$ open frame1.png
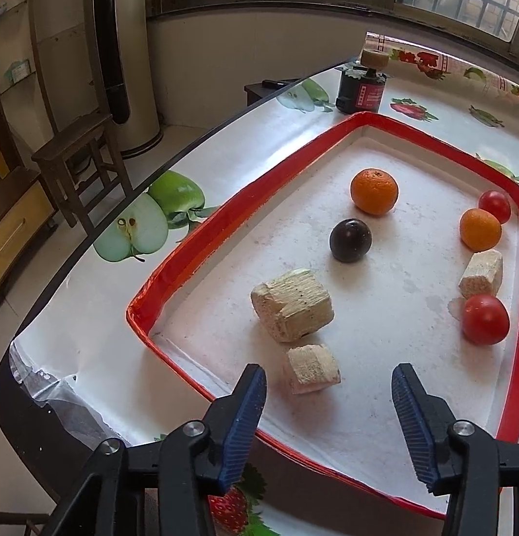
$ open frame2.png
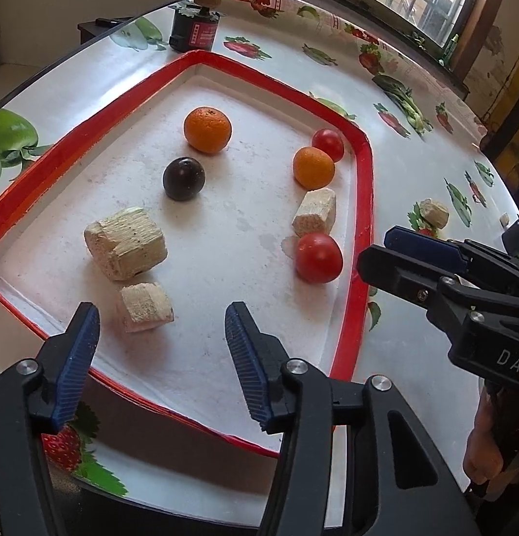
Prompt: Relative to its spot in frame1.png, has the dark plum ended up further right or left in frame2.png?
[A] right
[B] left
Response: [B] left

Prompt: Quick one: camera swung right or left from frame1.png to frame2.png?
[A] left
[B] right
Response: [B] right

